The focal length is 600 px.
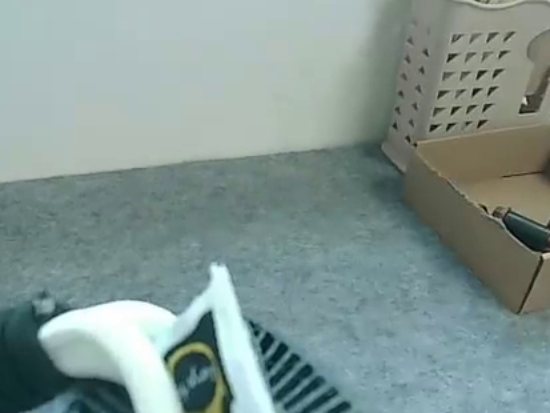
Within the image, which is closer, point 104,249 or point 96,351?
point 96,351

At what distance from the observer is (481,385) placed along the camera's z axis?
355 mm

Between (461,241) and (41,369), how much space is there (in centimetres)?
39.3

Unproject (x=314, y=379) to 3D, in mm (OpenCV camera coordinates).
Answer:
(7, 29, 100)

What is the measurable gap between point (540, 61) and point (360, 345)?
310 mm

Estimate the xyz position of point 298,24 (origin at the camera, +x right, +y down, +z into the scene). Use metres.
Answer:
(0.020, -0.152, 0.505)

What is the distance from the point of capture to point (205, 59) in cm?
49.5

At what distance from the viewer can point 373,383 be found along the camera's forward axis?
1.145 feet

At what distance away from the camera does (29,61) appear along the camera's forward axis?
450mm

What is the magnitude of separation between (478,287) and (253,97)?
9.62 inches

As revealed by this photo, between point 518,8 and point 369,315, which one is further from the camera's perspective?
point 518,8

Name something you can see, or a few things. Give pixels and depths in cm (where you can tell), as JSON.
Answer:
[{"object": "pouch", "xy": [243, 404], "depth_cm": 9.3}, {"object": "cardboard box", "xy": [546, 219]}, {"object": "printed tag", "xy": [208, 397], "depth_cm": 9.7}, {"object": "pale wall", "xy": [85, 25], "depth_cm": 45.0}]

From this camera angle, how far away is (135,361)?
9.8 centimetres

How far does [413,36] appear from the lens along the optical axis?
20.38 inches

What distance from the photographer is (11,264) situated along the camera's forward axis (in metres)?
0.416

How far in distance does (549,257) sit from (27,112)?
1.289 feet

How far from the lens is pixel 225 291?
0.347 ft

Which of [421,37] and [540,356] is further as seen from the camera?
[421,37]
